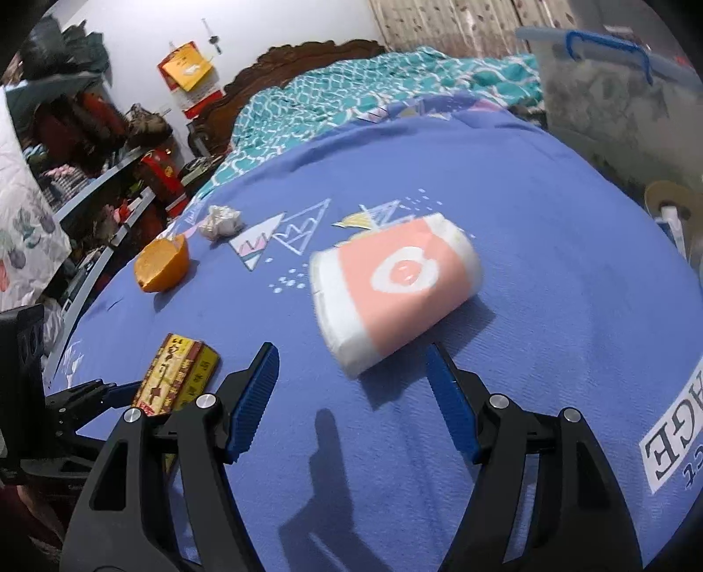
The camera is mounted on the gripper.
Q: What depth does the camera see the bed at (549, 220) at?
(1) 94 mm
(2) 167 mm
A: 2
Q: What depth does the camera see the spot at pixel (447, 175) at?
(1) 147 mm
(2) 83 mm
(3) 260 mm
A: 3
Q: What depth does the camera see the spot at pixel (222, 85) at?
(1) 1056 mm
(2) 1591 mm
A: 2
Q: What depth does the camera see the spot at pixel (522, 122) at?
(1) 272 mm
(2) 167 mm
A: 1
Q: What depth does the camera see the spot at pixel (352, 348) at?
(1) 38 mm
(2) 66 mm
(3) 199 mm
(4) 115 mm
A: 4
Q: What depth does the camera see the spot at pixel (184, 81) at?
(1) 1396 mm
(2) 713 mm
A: 1
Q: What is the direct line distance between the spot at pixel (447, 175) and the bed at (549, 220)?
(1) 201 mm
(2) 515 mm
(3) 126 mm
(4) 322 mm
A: 3
